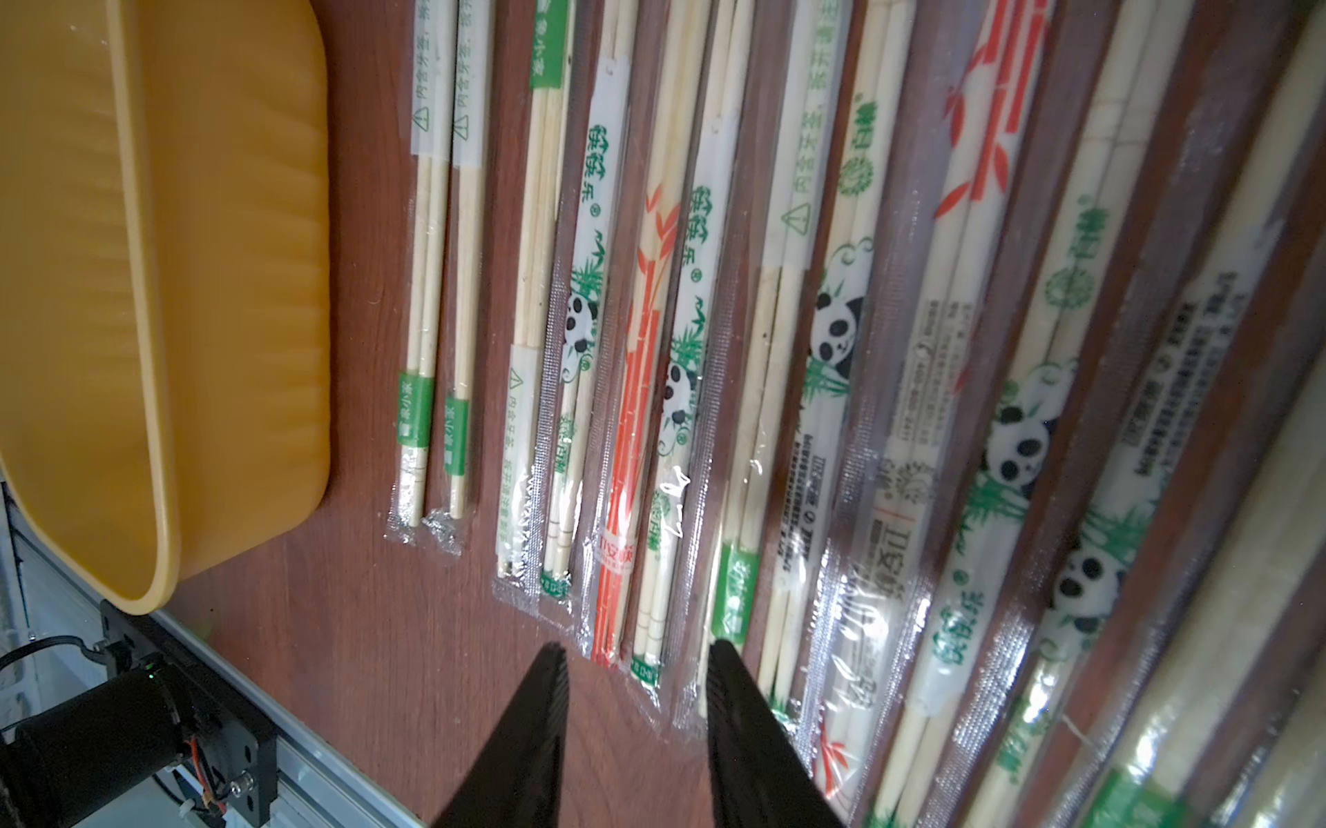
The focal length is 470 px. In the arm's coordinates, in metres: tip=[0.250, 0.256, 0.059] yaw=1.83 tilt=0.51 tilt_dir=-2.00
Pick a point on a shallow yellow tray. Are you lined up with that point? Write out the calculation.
Shallow yellow tray: at (163, 101)
Spot straight below the gripper: (711, 575)
Offset right in the image ≈ -0.137 m
Offset up in the image ≈ 0.121 m
Image right, in the arm's axes = (cos(yaw), sin(yaw)) = (cos(1.83), sin(1.83)) = (-0.256, 0.967)
Image up, in the arm's axes = (-sin(yaw), cos(yaw)) = (-0.967, -0.256)
Move = offset right × image right + offset up × image up = -0.137 × (-0.256, 0.967) + 0.121 × (-0.967, -0.256) = (-0.082, -0.163) m
Goal = tip + move = (0.250, 0.256) + (-0.082, -0.163) = (0.168, 0.093) m
Distance to move = √((-0.082)² + (-0.163)²) = 0.182 m
Lined up (within 0.02 m)? 0.182 ≥ 0.02, so no
